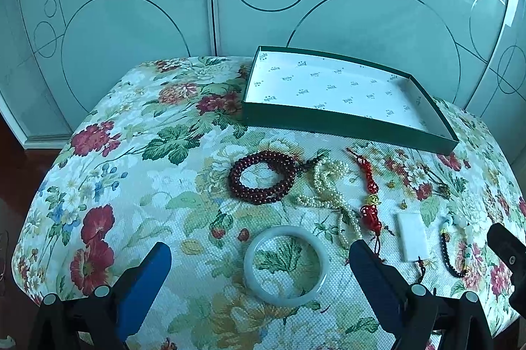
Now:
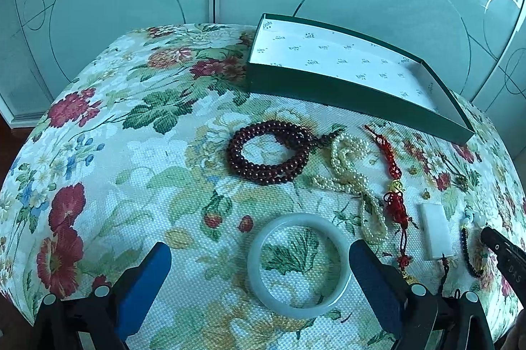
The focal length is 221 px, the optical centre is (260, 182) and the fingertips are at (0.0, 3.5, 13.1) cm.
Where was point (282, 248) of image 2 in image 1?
[272, 253]
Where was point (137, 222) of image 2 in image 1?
[159, 235]
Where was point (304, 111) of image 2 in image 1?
[293, 140]
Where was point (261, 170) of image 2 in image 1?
[255, 193]
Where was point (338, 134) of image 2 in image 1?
[320, 159]
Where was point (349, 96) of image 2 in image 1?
[333, 123]
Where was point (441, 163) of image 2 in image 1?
[423, 175]
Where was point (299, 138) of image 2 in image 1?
[286, 164]
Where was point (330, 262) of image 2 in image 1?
[310, 264]
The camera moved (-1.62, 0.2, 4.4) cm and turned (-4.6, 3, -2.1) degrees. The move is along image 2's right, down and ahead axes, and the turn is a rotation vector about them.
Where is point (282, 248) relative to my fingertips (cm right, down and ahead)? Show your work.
Match in image 1: (272, 253)
Lens distortion: small
Corrected for the turn = (272, 253) rotated by (4.6, -3, 2.1) degrees = (258, 234)
Parallax in x = 258 - 282 = -24 px
Pixels from centre = 258 - 260 = -2 px
Depth = (focal length * move right - pixels from centre * move ahead) / parallax = (221 * (-1.62) - (-2) * 4.4) / (-24) = (-358.02 - (-8.8)) / (-24) = -349.22 / (-24) = 14.6 cm
Right of the camera ≈ 1.5 cm
Down from the camera ≈ 4.5 cm
From the fingertips = (right, down, depth) - fingertips = (1.5, 4.5, 14.6) - (0.0, 3.5, 13.1) = (1.5, 1.0, 1.5) cm
If I closed now, would that point be between the fingertips? maybe
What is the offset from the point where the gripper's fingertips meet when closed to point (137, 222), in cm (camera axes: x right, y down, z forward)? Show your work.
Match in image 1: (159, 235)
Lens distortion: too large to triangulate
Depth ≈ 13.9 cm
Right of the camera ≈ -8.8 cm
Down from the camera ≈ 2.9 cm
From the fingertips = (right, down, depth) - fingertips = (-8.8, 2.9, 13.9) - (0.0, 3.5, 13.1) = (-8.8, -0.6, 0.8) cm
If I closed now, would that point be between the fingertips? no
